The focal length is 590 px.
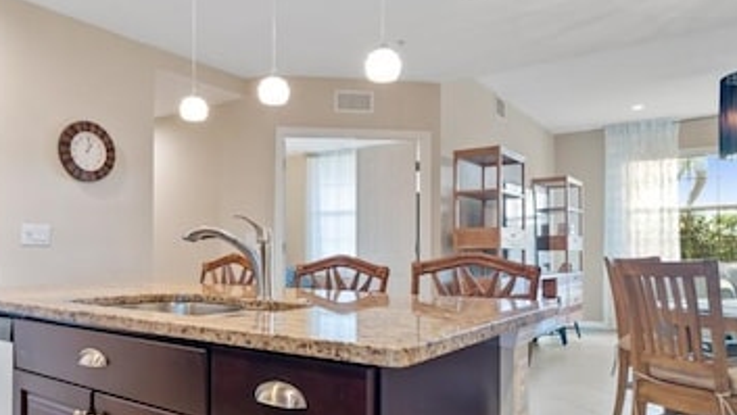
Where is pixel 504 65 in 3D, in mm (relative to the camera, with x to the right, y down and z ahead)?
(1051, -1112, 4933)

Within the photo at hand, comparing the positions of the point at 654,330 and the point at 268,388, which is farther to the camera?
the point at 654,330

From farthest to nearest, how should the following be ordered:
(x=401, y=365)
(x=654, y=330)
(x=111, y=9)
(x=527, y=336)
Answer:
(x=111, y=9) > (x=654, y=330) > (x=527, y=336) > (x=401, y=365)

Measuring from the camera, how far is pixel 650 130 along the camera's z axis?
25.4ft

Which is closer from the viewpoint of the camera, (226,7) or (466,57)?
(226,7)

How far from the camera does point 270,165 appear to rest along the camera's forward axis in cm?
487

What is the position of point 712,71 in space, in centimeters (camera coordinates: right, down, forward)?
(299, -116, 564)

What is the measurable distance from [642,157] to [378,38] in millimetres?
4861

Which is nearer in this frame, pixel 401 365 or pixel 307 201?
pixel 401 365

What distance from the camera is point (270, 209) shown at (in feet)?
15.8

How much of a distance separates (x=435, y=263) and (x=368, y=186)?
3.05 meters

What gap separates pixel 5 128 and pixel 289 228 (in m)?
3.53

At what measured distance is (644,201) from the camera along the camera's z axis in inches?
303

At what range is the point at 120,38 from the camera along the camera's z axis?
3.85m

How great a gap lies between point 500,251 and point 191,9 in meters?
3.18

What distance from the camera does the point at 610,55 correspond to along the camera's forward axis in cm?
506

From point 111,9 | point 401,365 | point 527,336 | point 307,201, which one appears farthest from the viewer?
point 307,201

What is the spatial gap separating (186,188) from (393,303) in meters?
4.01

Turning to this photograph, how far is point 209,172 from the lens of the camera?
202 inches

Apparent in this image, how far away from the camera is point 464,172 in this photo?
18.2 ft

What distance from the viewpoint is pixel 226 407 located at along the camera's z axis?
1097 millimetres

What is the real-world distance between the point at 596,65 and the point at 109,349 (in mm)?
5022

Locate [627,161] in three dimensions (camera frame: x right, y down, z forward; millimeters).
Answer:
(3199, -541, 7827)
